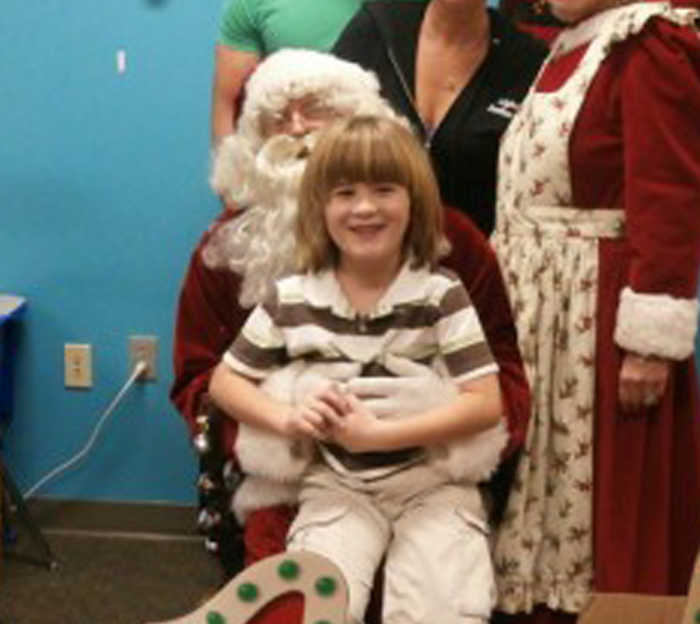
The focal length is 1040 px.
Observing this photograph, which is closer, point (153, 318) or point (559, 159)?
point (559, 159)

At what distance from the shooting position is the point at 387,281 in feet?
5.02

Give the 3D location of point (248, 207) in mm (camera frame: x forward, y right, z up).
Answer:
(1657, -162, 168)

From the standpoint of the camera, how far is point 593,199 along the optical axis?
5.23 ft

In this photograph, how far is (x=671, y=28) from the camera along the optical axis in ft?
4.83

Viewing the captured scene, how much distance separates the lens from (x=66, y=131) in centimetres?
254

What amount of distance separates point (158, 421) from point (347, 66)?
1366 mm

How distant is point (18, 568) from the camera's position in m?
2.55

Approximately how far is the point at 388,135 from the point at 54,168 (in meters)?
1.38

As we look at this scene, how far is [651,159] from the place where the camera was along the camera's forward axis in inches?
57.9

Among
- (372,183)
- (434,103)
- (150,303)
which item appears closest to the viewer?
(372,183)

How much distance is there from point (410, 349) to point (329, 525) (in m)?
0.27

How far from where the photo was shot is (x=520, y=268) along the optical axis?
1.65 meters

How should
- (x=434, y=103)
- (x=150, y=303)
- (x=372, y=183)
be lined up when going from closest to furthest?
(x=372, y=183) → (x=434, y=103) → (x=150, y=303)

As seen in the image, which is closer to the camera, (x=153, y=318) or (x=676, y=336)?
(x=676, y=336)

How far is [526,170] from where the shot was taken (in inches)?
63.6

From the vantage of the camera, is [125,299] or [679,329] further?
[125,299]

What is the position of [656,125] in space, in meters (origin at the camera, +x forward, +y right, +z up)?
(1.46, 0.43, 0.26)

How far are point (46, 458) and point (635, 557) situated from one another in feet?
5.51

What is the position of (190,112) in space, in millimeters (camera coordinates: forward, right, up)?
(2516, -389, 489)

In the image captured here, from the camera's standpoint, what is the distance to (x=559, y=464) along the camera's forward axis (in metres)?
1.66

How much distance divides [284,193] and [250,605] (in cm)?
91

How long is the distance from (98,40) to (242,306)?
1.13m
